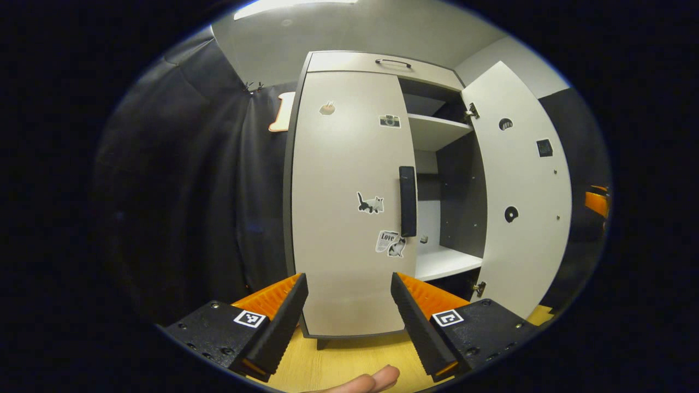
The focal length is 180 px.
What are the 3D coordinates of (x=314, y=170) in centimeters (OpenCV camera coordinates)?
(-6.6, -6.3, 32.2)

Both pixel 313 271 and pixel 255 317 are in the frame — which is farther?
pixel 313 271

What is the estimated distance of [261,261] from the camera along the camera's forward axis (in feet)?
2.40

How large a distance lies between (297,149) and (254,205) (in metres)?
0.56

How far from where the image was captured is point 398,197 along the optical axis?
0.33 m

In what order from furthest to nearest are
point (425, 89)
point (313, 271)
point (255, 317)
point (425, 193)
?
point (425, 193)
point (425, 89)
point (313, 271)
point (255, 317)

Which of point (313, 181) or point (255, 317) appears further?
point (313, 181)

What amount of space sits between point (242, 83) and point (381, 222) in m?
1.06

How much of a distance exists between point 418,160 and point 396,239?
1.497 feet

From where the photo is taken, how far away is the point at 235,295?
574mm

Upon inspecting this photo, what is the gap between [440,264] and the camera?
1.344ft

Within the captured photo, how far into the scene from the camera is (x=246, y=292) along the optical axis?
0.66 meters

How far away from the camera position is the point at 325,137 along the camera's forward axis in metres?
0.33

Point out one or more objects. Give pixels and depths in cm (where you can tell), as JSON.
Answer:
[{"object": "shelves", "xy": [437, 131], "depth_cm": 45.3}, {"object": "tabletop", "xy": [349, 363]}, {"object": "cabinet", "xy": [355, 65]}]

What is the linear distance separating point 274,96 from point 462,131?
3.208ft

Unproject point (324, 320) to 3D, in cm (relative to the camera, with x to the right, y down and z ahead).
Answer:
(-5.8, 31.8, 31.0)

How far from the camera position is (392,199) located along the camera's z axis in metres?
0.33

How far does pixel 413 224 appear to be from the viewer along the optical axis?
299 millimetres
